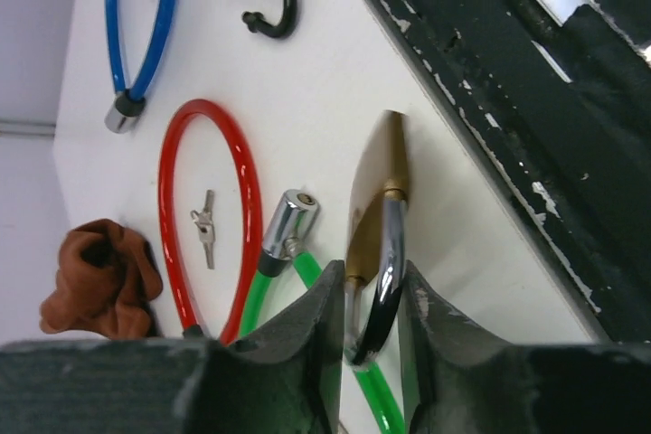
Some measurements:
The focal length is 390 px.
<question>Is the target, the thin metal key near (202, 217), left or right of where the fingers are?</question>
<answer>For the thin metal key near (202, 217), it's left.</answer>
